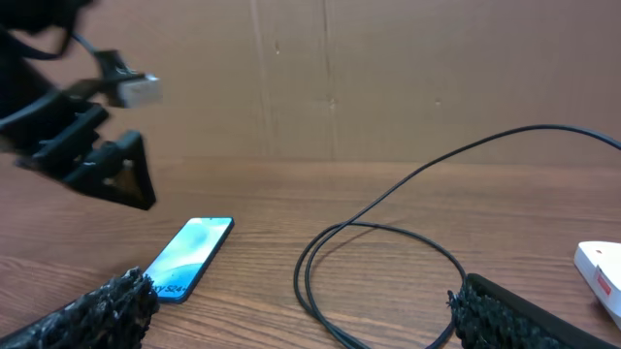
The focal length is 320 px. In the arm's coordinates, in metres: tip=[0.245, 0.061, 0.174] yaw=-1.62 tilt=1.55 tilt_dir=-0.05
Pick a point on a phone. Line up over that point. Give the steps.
Phone: at (176, 270)
Where the gripper would land: below the image
Error right in the image ≈ -0.179 m
Error up in the image ≈ 0.219 m
Image right, in the arm's axes = (cos(yaw), sin(yaw)) = (cos(-1.62), sin(-1.62)) = (-0.049, -0.999)
Image up, in the arm's axes = (-sin(yaw), cos(yaw)) = (0.999, -0.049)
Move = error right × image right + error up × image up = -0.179 × (-0.049, -0.999) + 0.219 × (0.999, -0.049) = (0.228, 0.168) m
Target = tip + move = (0.245, 0.061) + (0.228, 0.168) = (0.473, 0.229) m
Distance to move = √(0.228² + 0.168²) = 0.283 m
Lined up before the move (within 0.02 m)? 0.283 ≥ 0.02, so no
